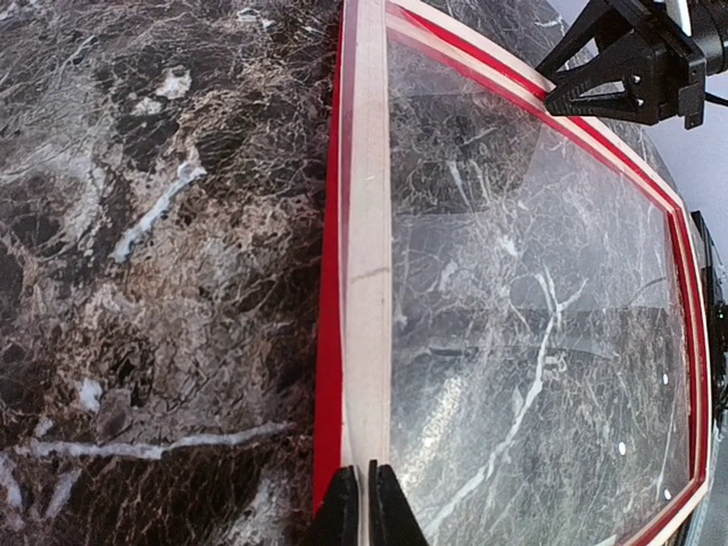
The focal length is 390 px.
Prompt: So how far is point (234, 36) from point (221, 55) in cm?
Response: 1.3 cm

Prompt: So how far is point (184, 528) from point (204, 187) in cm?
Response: 10.8 cm

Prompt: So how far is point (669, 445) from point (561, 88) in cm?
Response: 31.0 cm

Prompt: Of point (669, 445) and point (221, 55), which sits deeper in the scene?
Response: Point (669, 445)

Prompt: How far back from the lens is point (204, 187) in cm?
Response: 12.0 cm

